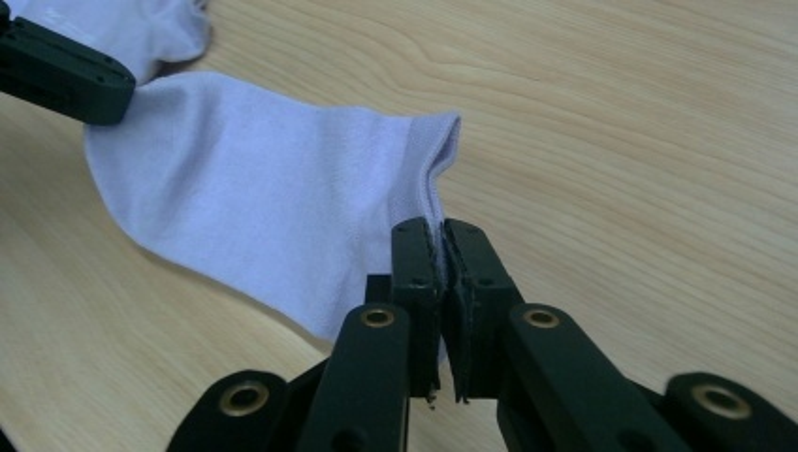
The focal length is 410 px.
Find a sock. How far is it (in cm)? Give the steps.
Pixel: (262, 185)
Opposite edges: (245, 292), (278, 95)
Span in the image = √((278 - 245)² + (292 - 95)²) = 200 px
Actual span ≈ 9.0 cm
Depth = focal length × actual span / span in the image = 410 × 9.0 / 200 = 18.4 cm
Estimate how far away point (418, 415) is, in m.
0.14
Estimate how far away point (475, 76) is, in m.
0.22
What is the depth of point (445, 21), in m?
0.24
